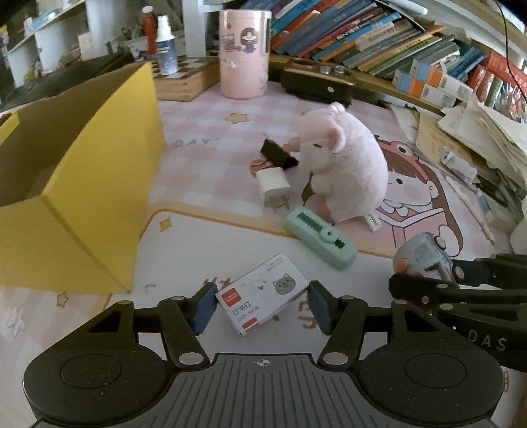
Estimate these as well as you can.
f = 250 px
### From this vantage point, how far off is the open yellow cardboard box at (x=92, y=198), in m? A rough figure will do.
0.13 metres.

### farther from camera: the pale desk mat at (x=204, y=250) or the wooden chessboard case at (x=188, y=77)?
The wooden chessboard case.

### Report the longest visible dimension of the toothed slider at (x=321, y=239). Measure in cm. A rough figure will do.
7 centimetres.

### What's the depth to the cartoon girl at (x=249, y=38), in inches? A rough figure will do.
12 inches.

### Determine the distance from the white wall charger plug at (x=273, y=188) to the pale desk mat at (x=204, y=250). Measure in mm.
82 millimetres.

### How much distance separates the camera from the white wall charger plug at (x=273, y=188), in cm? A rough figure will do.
22 centimetres.

